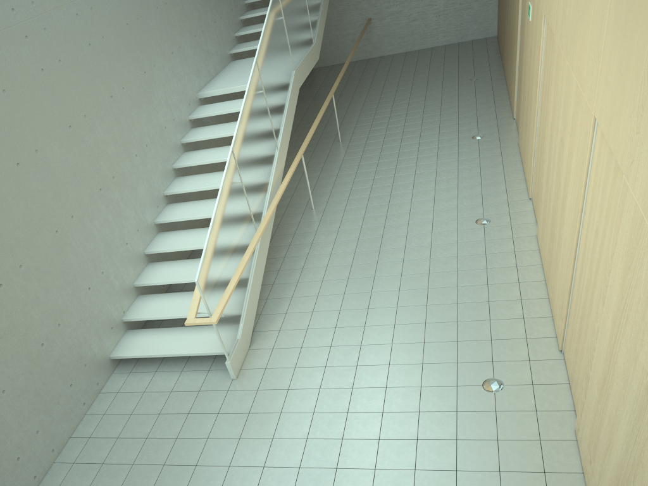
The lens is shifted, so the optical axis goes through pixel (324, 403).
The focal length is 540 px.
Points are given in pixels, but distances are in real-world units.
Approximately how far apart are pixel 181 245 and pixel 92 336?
1654 millimetres

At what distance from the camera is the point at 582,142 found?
153 inches

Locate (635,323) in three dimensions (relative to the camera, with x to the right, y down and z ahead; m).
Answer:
(1.58, -0.41, 2.73)

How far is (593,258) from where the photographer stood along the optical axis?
12.3 ft

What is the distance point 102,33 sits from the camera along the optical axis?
19.6ft

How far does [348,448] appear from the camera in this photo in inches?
181

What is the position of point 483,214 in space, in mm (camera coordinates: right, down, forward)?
(2079, -2470, 7023)

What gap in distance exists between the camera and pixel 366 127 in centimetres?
1026

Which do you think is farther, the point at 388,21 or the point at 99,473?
the point at 388,21

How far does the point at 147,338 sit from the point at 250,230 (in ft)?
5.55

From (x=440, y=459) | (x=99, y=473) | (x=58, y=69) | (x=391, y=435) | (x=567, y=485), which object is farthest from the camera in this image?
(x=58, y=69)

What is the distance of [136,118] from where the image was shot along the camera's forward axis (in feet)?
21.6

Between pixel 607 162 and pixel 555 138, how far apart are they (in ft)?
6.56

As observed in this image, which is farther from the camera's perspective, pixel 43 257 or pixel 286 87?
pixel 286 87

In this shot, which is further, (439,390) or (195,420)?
(195,420)

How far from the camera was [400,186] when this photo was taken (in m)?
8.10

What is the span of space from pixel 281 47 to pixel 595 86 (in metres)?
5.12

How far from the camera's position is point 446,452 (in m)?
4.37

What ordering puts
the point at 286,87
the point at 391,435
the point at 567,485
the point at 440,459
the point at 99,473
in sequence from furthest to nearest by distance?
1. the point at 286,87
2. the point at 99,473
3. the point at 391,435
4. the point at 440,459
5. the point at 567,485

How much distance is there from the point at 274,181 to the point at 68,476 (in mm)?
4279

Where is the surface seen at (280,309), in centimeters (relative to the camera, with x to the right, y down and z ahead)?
(-52, -112, 635)

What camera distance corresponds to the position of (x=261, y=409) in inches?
204

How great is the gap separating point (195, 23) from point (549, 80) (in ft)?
18.1
